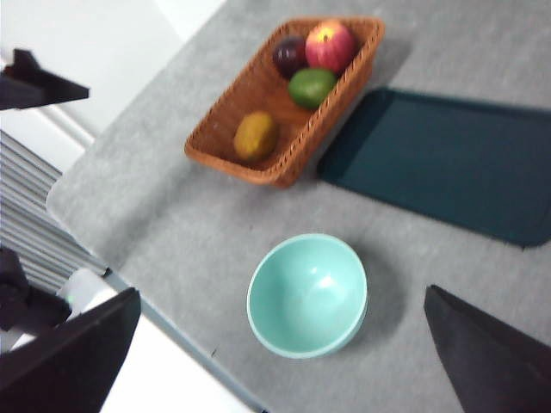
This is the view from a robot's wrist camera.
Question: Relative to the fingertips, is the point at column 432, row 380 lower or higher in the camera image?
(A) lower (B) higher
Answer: (A) lower

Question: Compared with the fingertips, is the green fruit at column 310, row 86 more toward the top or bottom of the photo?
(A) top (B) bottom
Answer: (A) top

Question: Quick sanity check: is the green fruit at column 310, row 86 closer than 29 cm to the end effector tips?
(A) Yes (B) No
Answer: (B) No

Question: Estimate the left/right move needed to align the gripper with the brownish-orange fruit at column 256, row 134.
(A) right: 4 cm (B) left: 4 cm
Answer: (B) left: 4 cm

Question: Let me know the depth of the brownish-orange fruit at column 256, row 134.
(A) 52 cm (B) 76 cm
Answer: (A) 52 cm

